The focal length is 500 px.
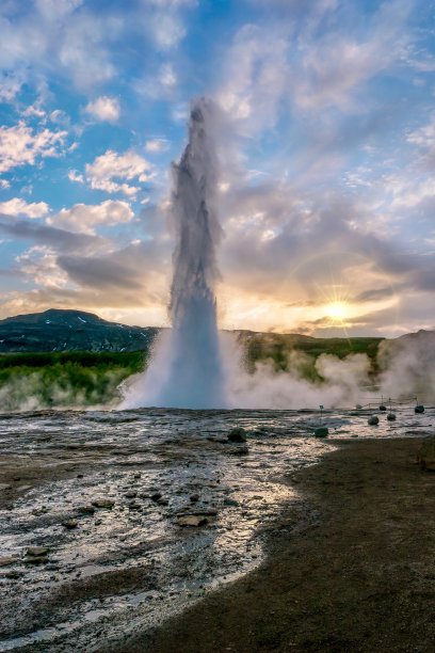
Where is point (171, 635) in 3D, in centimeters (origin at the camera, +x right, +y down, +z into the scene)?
(-40, 266, 432)

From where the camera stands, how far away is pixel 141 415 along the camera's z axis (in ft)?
97.9

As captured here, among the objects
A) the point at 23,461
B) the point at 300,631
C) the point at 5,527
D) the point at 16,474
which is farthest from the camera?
the point at 23,461

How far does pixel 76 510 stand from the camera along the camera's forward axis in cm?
859

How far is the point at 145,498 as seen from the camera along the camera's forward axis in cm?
940

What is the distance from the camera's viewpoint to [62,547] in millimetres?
6699

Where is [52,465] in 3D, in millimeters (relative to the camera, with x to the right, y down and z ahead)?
(-4490, 3793, 13648)

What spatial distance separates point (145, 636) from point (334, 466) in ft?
30.0

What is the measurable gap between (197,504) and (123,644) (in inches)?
187

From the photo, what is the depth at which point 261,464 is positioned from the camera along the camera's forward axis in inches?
520

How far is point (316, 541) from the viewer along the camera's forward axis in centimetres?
669

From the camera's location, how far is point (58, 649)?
4129mm

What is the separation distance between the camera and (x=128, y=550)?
21.5 feet

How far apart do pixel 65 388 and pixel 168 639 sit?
5779 centimetres

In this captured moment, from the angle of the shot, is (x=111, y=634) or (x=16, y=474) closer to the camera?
(x=111, y=634)

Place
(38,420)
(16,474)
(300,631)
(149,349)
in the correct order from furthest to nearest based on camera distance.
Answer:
(149,349) → (38,420) → (16,474) → (300,631)

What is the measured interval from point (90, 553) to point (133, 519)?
1565 mm

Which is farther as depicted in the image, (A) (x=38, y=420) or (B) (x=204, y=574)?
(A) (x=38, y=420)

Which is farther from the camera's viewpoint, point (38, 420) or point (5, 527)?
point (38, 420)

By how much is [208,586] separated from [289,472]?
6.91 m

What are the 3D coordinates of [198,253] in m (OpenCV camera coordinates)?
(-1.37, -5.35, 36.69)

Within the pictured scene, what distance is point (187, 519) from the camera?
25.4ft

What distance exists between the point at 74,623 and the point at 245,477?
7.10m
